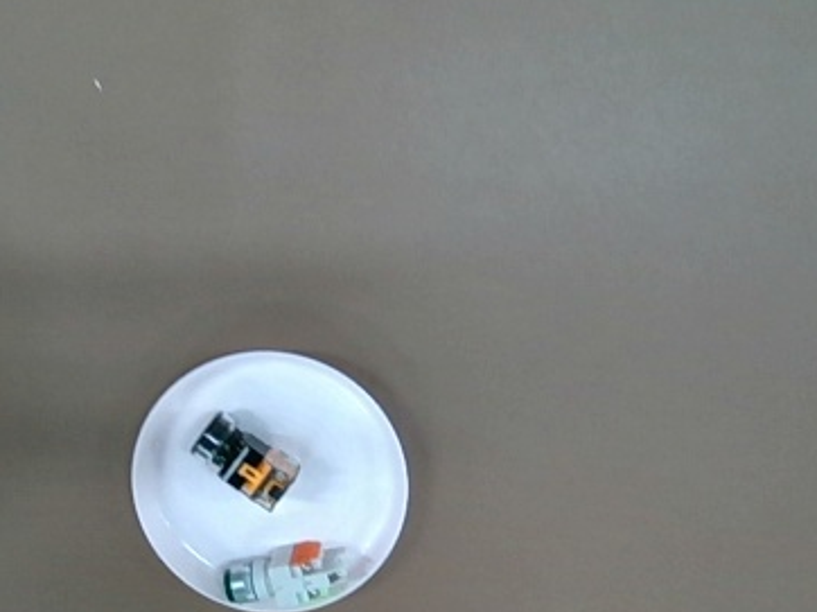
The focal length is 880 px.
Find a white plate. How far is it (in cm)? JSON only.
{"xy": [299, 403], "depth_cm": 57.7}
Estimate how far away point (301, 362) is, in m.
0.56
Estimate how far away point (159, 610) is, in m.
0.62
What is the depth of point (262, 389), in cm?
57.5
